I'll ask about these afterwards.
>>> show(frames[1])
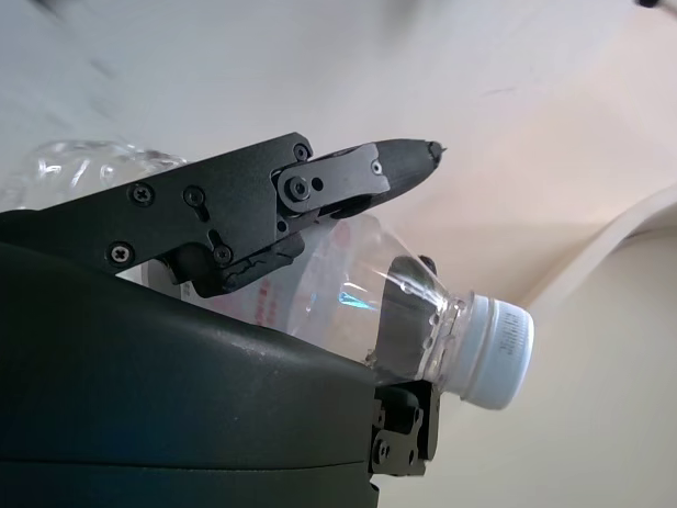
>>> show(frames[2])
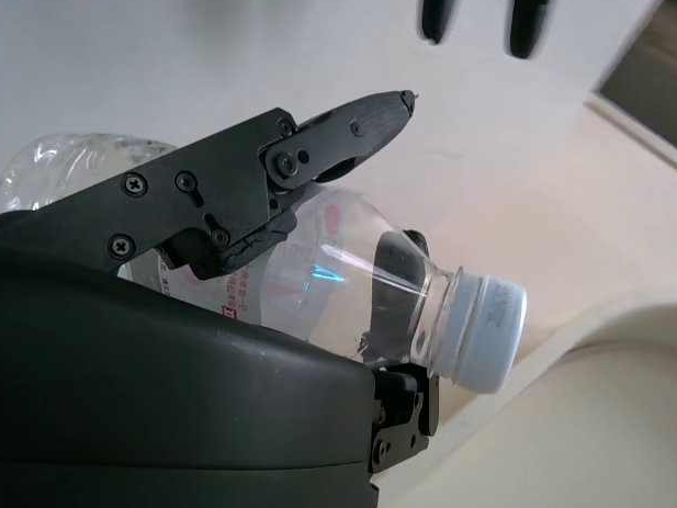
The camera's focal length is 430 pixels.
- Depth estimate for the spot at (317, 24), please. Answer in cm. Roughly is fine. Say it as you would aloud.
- Thirty-one centimetres.
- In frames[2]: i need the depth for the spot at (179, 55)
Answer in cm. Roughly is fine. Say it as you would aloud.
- Twenty-seven centimetres.
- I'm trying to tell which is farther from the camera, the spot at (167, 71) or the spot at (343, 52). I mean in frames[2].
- The spot at (343, 52).
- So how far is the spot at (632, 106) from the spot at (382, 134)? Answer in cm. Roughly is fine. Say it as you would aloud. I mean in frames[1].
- Fifty-one centimetres.
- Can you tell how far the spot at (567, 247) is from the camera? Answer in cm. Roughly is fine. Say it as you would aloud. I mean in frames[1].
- Sixty-seven centimetres.
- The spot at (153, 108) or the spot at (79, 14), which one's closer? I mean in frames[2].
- The spot at (79, 14).
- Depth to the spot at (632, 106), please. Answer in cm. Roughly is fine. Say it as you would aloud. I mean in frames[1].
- Sixty-seven centimetres.
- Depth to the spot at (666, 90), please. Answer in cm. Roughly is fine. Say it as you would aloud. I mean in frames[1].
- Sixty-six centimetres.
